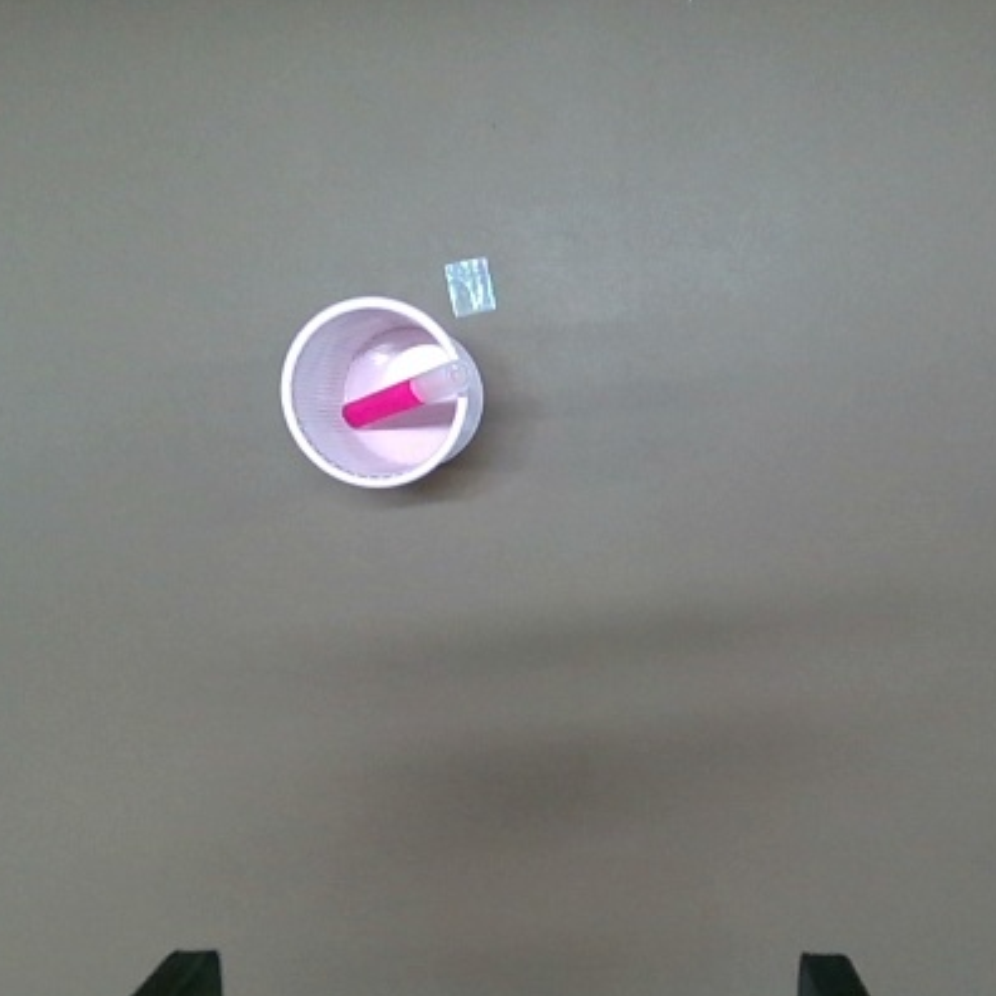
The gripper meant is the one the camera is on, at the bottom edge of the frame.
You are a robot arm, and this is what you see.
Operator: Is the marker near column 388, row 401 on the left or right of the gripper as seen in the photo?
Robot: Left.
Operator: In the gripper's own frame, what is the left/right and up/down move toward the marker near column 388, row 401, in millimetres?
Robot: It's 89 mm left and 138 mm up in the gripper's frame.
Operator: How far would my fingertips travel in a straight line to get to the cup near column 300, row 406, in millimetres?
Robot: It's 381 mm.
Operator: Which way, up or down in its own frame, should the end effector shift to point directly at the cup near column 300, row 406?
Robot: For pointing at the cup near column 300, row 406, the required vertical shift in the gripper's own frame is up.
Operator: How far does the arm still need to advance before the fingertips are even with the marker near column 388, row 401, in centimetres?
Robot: 36.0 cm along the approach axis.
